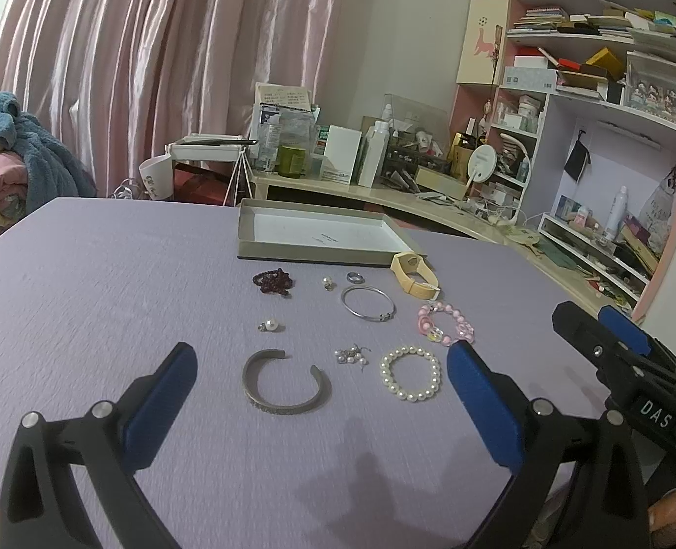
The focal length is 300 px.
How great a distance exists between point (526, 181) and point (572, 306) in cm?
104.1

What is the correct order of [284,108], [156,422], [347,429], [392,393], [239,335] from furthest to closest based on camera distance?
[284,108]
[239,335]
[392,393]
[347,429]
[156,422]

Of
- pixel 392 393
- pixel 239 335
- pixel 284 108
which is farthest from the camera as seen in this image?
pixel 284 108

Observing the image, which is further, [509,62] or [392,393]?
[509,62]

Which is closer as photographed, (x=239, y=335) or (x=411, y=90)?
(x=239, y=335)

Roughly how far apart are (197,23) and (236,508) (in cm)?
136.0

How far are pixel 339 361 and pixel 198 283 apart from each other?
0.611 feet

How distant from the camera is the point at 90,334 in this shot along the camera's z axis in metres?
0.211

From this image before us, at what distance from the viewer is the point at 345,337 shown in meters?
0.307

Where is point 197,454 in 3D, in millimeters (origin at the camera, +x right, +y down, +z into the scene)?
(-92, 123, 160)

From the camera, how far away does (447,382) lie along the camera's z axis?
27.4 centimetres

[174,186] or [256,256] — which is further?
[174,186]

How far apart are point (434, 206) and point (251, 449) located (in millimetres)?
991

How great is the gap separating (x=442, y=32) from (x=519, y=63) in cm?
41.1

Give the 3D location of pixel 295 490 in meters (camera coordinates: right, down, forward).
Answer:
(-0.025, 0.141, 0.158)

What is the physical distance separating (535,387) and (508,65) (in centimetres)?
131.8

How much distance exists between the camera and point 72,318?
0.709ft

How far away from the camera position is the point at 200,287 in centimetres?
32.1

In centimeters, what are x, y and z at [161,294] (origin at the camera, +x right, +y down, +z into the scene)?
(-19.3, 2.4, 29.2)

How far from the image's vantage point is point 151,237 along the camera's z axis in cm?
39.0

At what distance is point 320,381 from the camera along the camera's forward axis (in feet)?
0.797

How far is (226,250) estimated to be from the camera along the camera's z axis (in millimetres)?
408

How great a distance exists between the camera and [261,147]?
0.839 m
